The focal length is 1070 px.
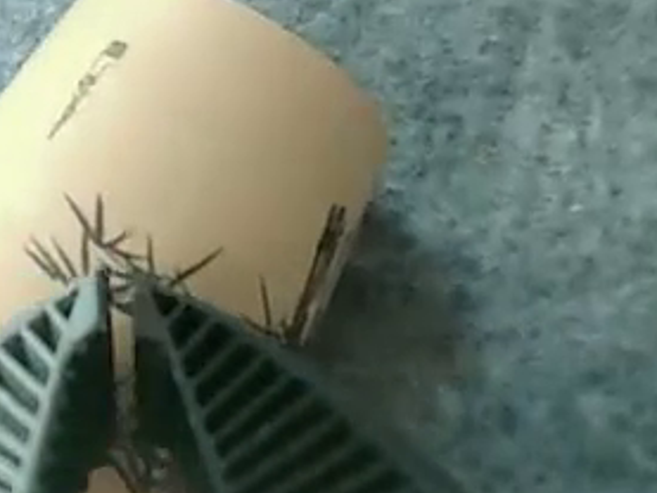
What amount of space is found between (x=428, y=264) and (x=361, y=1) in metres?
0.049

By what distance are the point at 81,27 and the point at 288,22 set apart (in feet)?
0.183

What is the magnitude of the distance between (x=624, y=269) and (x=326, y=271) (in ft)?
0.158

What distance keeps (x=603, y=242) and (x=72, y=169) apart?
0.082m

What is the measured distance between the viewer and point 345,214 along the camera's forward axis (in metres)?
0.143

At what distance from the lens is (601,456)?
161mm

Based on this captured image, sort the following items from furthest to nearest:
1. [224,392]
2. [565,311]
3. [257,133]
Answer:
[565,311] → [257,133] → [224,392]

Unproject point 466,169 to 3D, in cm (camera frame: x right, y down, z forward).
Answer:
(2.2, -1.3, 17.6)

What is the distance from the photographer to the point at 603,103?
173 millimetres

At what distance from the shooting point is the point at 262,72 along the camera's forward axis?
138 mm

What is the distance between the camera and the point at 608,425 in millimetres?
162

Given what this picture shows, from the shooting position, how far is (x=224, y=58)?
0.449 feet

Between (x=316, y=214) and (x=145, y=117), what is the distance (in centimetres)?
2.6

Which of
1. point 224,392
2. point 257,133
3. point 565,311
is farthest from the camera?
point 565,311

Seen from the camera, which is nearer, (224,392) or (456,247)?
(224,392)

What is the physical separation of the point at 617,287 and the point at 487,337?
0.80 inches

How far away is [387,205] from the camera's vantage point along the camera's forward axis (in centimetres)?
17.8

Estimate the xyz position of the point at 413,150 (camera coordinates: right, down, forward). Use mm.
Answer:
(14, -16, 179)

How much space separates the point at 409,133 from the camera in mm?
180

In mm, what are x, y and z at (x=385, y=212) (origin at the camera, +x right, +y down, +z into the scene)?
(9, -6, 177)

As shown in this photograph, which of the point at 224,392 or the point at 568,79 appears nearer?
the point at 224,392

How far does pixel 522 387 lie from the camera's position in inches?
6.53

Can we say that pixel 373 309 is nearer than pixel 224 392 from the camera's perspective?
No
